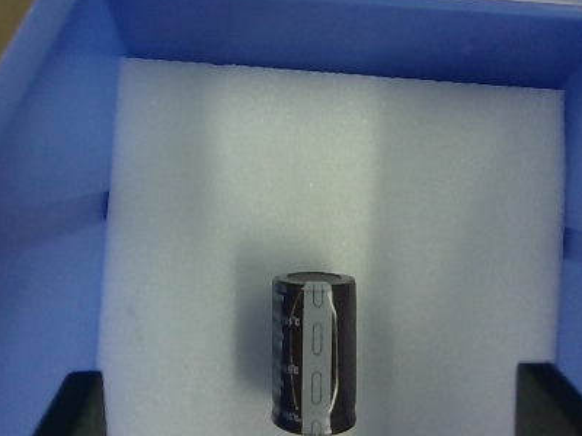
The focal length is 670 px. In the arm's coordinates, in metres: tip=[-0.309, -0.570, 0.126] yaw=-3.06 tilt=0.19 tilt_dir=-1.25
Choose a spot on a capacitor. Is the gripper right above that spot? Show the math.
Capacitor: at (312, 301)
Where the gripper would land: (301, 320)
Error right in the image ≈ 0.004 m
Error up in the image ≈ 0.007 m
Image right, in the arm's axes = (cos(yaw), sin(yaw)) = (cos(-3.06), sin(-3.06)) = (-0.997, -0.082)
Image up, in the arm's axes = (-sin(yaw), cos(yaw)) = (0.082, -0.997)
Move = error right · image right + error up · image up = 0.004 · (-0.997, -0.082) + 0.007 · (0.082, -0.997) = (-0.003, -0.007) m
Target = tip + move = (-0.309, -0.570) + (-0.003, -0.007) = (-0.312, -0.577) m
Length of the move = √((-0.003)² + (-0.007)²) = 0.008 m
Lined up (within 0.02 m)? 0.008 < 0.02, so yes
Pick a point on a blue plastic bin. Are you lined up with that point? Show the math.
Blue plastic bin: at (576, 18)
Where the gripper would land: (301, 320)
Error right in the image ≈ 0.096 m
Error up in the image ≈ 0.103 m
Image right, in the arm's axes = (cos(yaw), sin(yaw)) = (cos(-3.06), sin(-3.06)) = (-0.997, -0.082)
Image up, in the arm's axes = (-sin(yaw), cos(yaw)) = (0.082, -0.997)
Move = error right · image right + error up · image up = 0.096 · (-0.997, -0.082) + 0.103 · (0.082, -0.997) = (-0.087, -0.111) m
Target = tip + move = (-0.309, -0.570) + (-0.087, -0.111) = (-0.396, -0.681) m
Length of the move = √((-0.087)² + (-0.111)²) = 0.141 m
Lined up (within 0.02 m)? 0.141 ≥ 0.02, so no
